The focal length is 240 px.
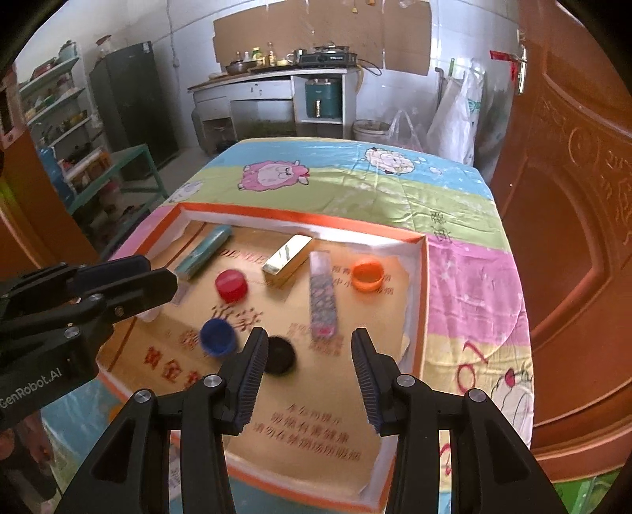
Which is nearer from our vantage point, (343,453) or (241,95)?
(343,453)

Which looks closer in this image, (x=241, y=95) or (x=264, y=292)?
(x=264, y=292)

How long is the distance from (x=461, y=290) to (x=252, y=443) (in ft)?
0.75

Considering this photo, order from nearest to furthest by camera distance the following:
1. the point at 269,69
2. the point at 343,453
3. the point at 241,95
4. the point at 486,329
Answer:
the point at 343,453
the point at 486,329
the point at 269,69
the point at 241,95

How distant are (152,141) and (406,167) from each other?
267.0 cm

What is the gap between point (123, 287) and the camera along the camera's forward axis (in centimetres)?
9.1

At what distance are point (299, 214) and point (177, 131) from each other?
2885 millimetres

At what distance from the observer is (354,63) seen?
3.575 ft

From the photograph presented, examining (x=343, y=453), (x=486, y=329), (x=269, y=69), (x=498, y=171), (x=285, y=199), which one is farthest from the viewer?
(x=269, y=69)

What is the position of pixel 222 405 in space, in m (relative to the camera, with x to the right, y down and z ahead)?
(-0.030, 0.045, 0.068)

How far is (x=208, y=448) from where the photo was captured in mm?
47

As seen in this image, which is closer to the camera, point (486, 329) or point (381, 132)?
point (486, 329)

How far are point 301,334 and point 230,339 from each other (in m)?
0.06

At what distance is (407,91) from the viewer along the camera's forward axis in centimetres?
133.4

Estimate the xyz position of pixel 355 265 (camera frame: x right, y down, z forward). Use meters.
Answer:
(0.040, -0.005, 0.222)

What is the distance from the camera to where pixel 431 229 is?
0.873 ft

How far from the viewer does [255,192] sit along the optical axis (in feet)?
1.10

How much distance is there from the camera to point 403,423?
0.206 ft

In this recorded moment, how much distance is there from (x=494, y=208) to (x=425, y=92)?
1.66m

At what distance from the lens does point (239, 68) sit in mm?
1197

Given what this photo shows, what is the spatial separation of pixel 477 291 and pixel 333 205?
19.8cm

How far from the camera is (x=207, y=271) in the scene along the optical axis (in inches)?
9.34

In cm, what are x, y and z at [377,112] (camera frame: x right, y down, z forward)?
(50.2, -121.0, 153.0)
